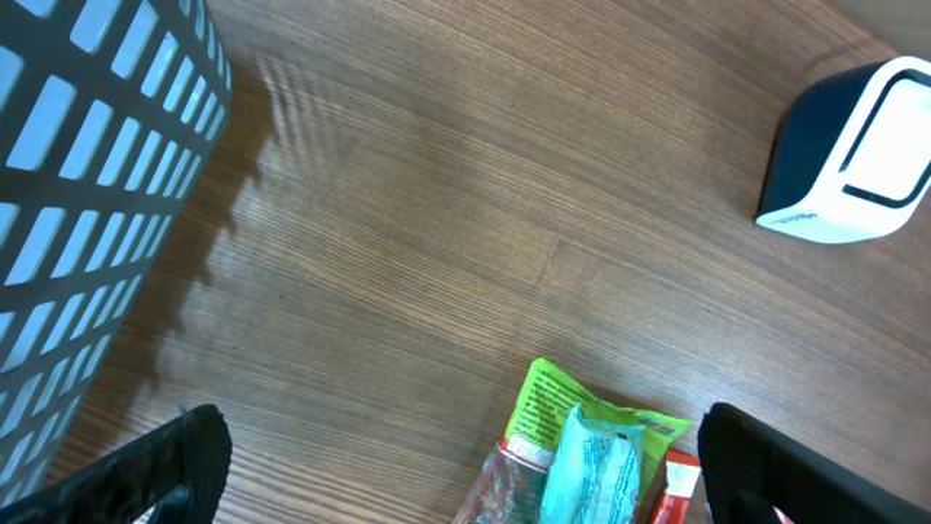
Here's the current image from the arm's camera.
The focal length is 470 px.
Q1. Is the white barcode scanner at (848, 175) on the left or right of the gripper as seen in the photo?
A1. Right

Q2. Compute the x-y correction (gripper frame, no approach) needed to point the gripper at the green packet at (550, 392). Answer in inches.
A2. Right: 2.3 inches / down: 6.2 inches

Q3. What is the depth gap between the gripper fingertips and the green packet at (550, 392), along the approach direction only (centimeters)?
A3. Approx. 19.0 centimeters

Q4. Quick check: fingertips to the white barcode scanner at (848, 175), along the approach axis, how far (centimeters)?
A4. Approx. 24.7 centimeters

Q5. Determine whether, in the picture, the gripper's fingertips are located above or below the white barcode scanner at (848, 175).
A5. Below

